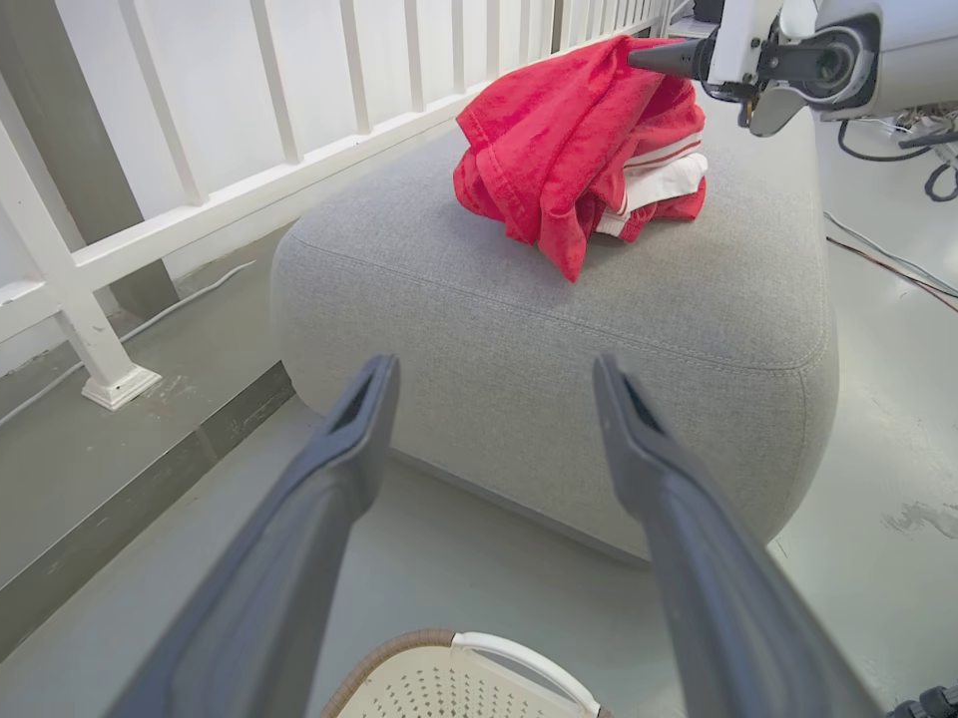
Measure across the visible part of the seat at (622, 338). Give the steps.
Physical size ~ 52.7 cm
Edge pixels: (286, 370), (836, 318)
Apparent size = sqrt((836 - 286)**2 + (370 - 318)**2) = 552 px
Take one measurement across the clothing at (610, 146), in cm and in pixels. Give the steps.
Physical size ~ 20.3 cm
Edge pixels: (469, 209), (699, 107)
Apparent size = sqrt((699 - 469)**2 + (209 - 107)**2) = 252 px
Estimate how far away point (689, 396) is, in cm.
34.5
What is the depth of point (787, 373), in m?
0.337
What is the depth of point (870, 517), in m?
0.599
